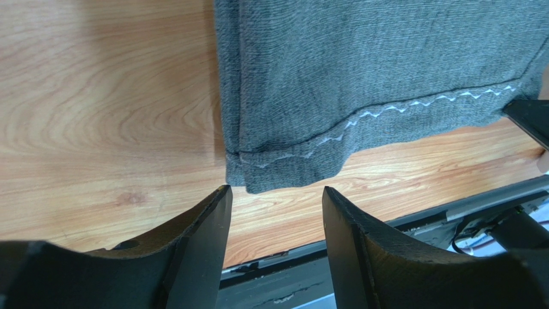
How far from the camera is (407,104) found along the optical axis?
7.25 inches

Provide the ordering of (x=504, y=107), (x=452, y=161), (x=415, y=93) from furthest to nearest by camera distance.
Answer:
(x=452, y=161), (x=504, y=107), (x=415, y=93)

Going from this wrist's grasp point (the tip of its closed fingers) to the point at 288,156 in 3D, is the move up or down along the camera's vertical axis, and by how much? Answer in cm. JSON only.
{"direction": "up", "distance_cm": 1.9}

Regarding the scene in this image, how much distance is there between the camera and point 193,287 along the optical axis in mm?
84

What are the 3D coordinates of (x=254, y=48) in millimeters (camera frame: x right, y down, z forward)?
(-10, -44, 114)

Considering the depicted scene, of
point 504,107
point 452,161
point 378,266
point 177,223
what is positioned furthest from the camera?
point 452,161

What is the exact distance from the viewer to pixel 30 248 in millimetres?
33

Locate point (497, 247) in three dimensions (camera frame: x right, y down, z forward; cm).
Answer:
(41.5, 17.1, 52.2)

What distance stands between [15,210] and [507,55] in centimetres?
31.4

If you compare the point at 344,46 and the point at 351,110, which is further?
the point at 351,110

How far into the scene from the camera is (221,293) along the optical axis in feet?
0.938

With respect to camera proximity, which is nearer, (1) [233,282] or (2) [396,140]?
(2) [396,140]

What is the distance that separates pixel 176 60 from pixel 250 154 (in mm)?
56

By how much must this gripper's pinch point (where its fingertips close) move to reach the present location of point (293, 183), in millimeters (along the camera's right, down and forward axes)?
(10, -3, 15)

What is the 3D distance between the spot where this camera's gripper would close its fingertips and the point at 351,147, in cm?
6.4

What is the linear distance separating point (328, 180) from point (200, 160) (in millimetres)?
107

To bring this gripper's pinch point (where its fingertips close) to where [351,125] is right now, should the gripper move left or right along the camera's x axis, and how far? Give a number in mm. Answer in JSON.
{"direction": "right", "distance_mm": 45}

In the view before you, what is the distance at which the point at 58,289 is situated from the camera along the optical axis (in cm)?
3.7

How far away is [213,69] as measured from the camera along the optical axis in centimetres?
13.0

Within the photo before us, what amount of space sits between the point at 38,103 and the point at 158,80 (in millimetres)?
47

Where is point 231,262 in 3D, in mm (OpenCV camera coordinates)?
(-43, 96, 254)

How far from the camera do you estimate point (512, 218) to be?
432 millimetres

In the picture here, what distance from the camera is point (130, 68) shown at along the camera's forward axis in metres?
0.117

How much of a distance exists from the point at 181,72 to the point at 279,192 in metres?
0.116

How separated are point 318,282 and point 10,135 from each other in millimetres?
341

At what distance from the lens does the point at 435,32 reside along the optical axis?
0.516 ft
